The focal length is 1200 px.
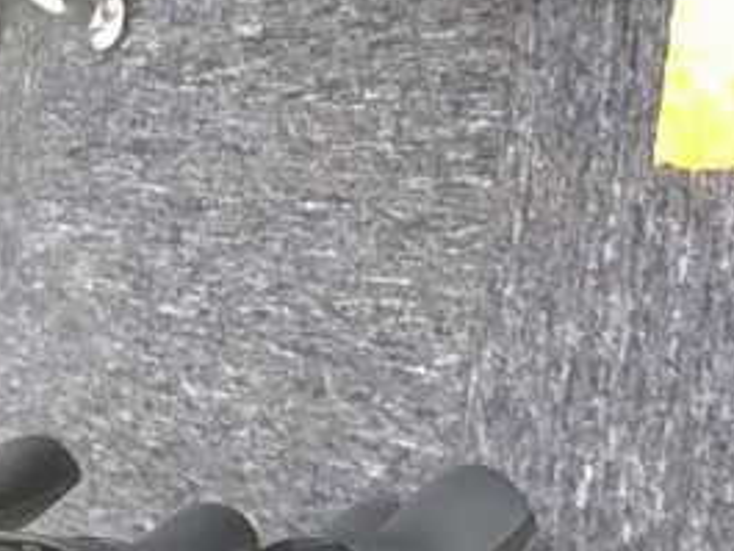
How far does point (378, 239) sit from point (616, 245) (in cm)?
13.1

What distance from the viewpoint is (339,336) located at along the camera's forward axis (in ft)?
2.07

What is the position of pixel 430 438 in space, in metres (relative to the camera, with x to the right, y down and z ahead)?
(0.028, 0.078, 0.588)

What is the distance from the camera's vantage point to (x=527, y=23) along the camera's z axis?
0.57 meters

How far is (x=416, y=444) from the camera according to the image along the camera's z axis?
1.943 ft

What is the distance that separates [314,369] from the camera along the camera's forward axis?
63.8cm

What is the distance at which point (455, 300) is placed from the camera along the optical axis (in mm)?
585

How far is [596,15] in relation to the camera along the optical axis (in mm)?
549

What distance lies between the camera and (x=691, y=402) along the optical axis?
0.51m

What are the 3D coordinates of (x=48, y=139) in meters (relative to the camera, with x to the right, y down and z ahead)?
(-0.224, -0.095, 0.812)

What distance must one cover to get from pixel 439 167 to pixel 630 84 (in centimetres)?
10.4

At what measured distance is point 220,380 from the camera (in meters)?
0.69

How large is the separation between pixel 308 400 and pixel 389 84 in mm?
171

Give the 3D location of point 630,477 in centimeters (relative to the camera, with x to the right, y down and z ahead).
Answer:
(10.7, 8.4, 52.2)

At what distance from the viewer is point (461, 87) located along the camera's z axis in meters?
0.59

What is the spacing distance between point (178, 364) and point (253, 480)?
0.09 metres
